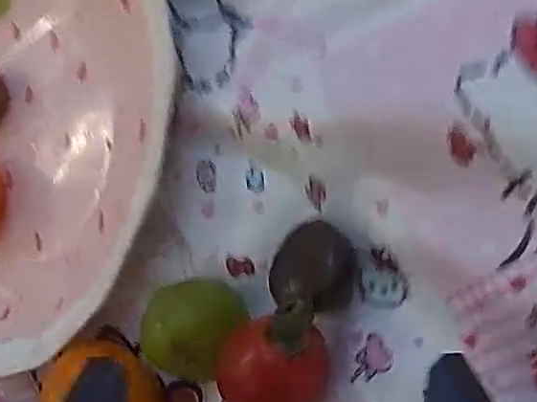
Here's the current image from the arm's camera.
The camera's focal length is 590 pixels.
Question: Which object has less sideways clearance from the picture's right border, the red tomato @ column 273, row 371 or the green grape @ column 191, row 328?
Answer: the red tomato

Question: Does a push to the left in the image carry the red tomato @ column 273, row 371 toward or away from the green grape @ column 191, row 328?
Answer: toward

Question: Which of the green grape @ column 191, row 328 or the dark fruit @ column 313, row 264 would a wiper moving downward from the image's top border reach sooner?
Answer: the dark fruit

